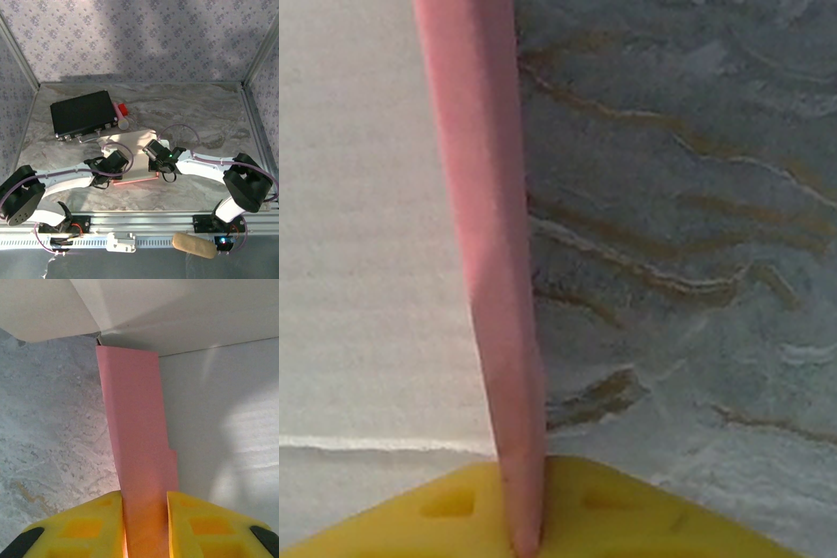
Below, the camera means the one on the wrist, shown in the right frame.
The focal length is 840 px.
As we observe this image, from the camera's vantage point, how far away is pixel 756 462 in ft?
0.418

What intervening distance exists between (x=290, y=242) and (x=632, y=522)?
0.070 meters

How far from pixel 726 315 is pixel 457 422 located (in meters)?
0.042

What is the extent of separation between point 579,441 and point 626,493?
0.046 metres

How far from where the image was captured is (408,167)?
11.8 cm

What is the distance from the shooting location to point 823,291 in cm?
12.3

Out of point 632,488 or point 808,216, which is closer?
point 632,488

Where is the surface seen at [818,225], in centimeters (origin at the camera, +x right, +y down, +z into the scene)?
(3.7, -0.8, 12.2)

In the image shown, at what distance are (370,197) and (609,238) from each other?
3.6cm

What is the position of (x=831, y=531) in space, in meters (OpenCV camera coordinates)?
(0.040, 0.036, 0.127)

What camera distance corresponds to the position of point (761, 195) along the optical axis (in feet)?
0.401

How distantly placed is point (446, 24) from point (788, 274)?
0.072 metres

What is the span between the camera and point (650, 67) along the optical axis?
0.398ft

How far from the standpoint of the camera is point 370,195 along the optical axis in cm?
12.0

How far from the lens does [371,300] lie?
121 millimetres

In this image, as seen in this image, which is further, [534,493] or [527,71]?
[527,71]

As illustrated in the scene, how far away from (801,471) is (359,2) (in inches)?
3.70

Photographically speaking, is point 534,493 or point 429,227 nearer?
point 534,493

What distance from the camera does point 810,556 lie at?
12.8 cm

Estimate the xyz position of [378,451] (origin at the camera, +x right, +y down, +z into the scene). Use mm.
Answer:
(-26, 25, 123)

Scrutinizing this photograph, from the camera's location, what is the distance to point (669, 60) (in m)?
0.121
